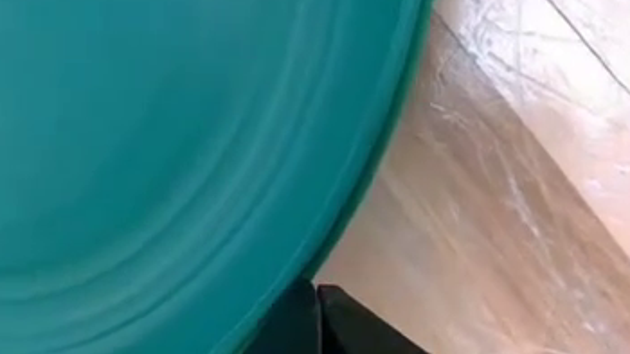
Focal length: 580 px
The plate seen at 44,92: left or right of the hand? The answer is left.
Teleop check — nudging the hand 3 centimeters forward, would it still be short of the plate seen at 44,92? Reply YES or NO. YES
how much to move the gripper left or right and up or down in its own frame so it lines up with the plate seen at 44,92 It's 6.6 centimeters to the left and 3.3 centimeters up in the gripper's frame.
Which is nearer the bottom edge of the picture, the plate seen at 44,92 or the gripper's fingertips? The gripper's fingertips are closer to the bottom edge than the plate seen at 44,92.
